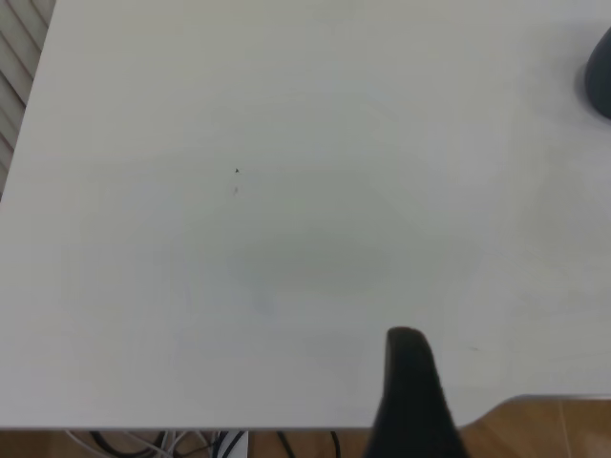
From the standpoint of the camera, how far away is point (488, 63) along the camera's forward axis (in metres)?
0.599

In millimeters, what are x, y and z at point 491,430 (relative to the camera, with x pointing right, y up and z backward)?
(403, -440, -1329)

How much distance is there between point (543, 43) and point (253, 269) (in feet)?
1.256

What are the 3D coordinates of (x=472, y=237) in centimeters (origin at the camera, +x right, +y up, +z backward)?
(14.0, -0.1, -51.2)

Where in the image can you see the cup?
(601,86)

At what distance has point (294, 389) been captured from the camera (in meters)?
0.457

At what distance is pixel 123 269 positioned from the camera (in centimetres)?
50.7

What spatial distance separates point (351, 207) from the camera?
529mm

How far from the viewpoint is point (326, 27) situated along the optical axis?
0.628m

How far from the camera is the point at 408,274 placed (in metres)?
0.498

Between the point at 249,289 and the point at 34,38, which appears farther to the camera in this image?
the point at 34,38

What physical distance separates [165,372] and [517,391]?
0.274 m

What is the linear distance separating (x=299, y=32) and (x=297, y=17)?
22mm

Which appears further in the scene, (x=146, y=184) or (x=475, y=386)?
(x=146, y=184)

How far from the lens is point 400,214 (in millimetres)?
524

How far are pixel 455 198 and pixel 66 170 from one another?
36.3cm

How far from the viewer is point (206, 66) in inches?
23.91

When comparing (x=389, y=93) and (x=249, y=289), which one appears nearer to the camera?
(x=249, y=289)
